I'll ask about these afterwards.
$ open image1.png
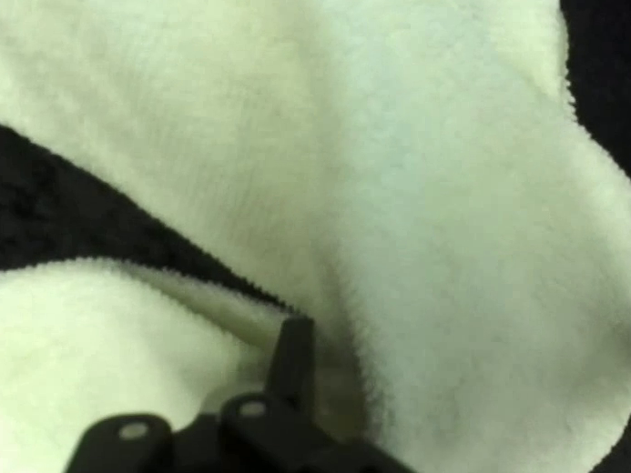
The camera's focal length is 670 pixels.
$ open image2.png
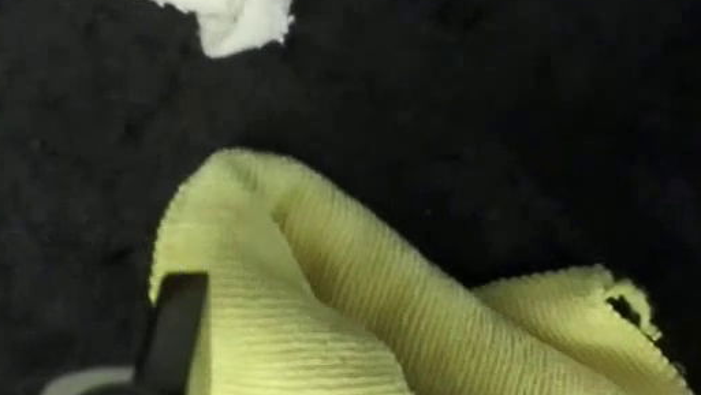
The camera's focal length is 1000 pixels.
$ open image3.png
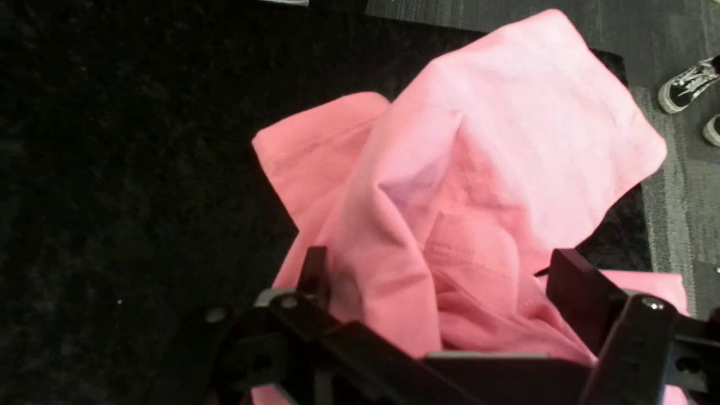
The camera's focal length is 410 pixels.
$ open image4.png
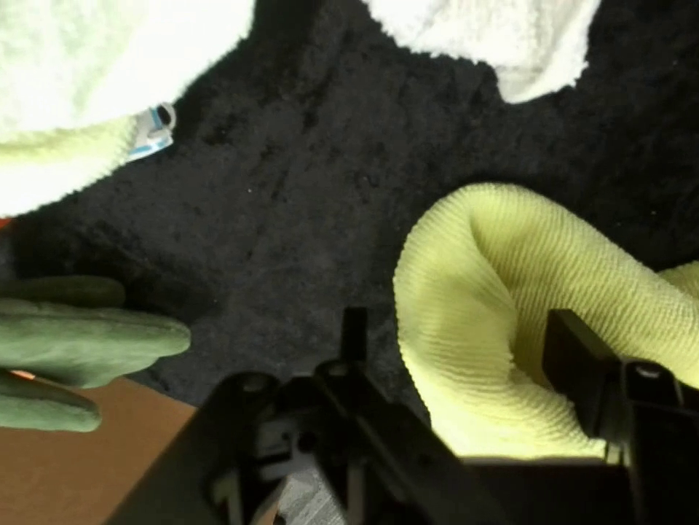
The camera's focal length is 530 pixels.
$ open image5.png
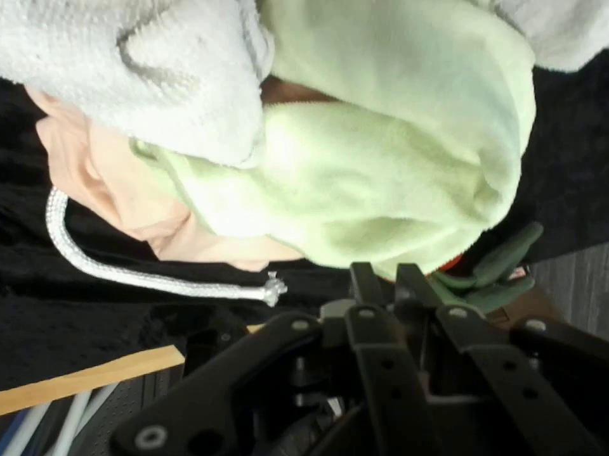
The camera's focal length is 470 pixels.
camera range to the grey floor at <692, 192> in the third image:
1260 mm
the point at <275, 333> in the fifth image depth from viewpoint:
115 mm
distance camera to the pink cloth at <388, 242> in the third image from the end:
147 mm
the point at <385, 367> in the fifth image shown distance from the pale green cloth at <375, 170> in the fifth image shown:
207 mm
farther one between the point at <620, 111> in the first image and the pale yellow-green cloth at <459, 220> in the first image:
the point at <620, 111> in the first image
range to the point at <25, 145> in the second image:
236 mm
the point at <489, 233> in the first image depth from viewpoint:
142 mm
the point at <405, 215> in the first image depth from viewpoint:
139 mm
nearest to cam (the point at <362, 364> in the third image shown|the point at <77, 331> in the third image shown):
the point at <362, 364> in the third image shown
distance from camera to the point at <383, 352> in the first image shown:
140 mm
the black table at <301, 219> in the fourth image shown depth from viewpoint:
197 mm
